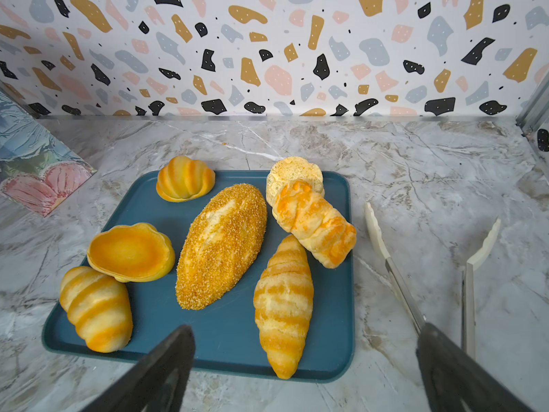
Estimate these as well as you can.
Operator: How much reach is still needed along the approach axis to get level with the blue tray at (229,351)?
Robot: 10.2 centimeters
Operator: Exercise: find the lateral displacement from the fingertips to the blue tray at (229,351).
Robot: 8.4 centimeters to the left
